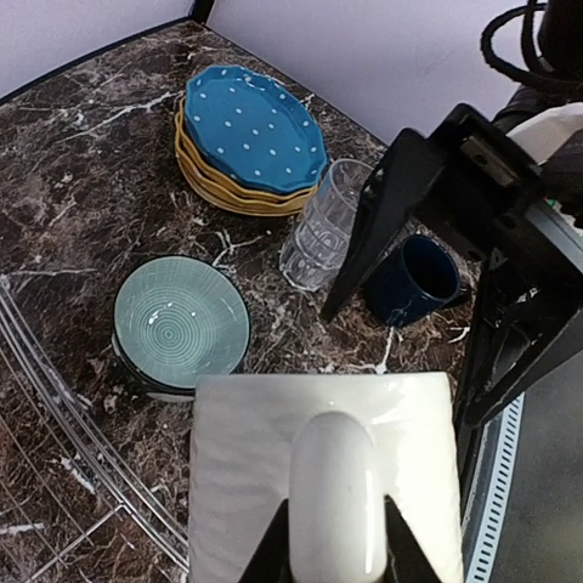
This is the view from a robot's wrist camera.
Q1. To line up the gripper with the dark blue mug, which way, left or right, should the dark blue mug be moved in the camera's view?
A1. left

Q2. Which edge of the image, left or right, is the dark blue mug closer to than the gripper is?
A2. right

